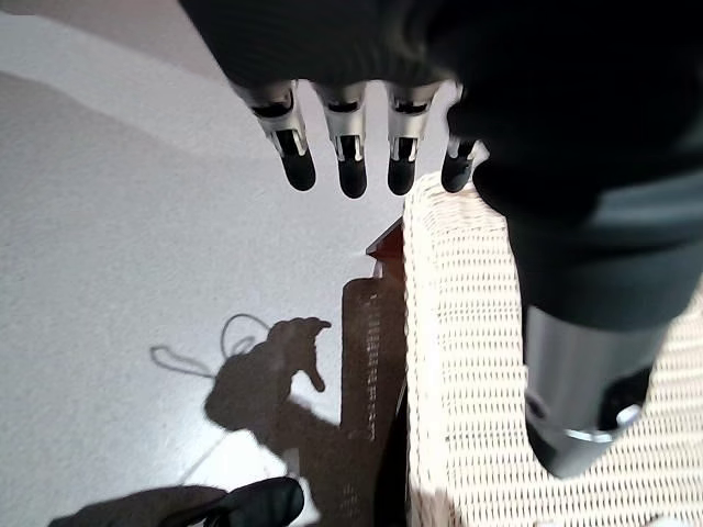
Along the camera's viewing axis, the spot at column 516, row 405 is 11 in out.
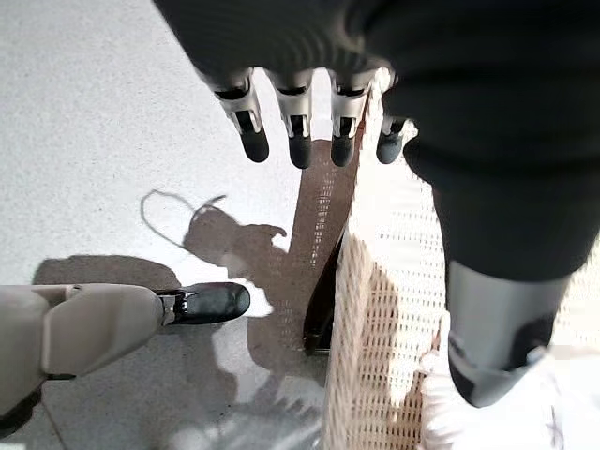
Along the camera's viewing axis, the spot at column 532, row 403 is 8 in out.
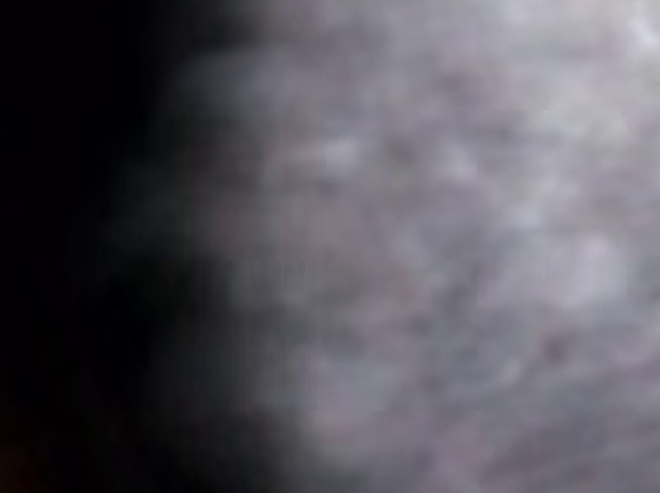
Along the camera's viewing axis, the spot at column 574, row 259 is 2 in out.
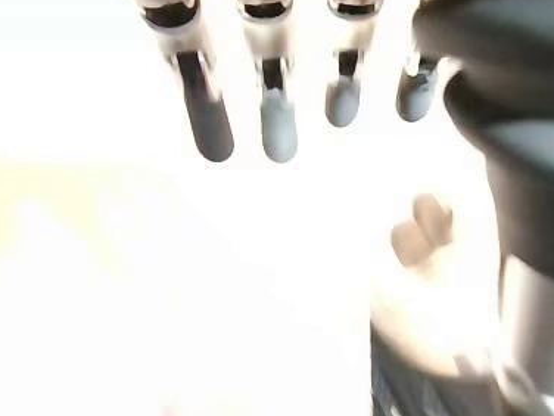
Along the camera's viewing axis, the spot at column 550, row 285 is 4 in out.
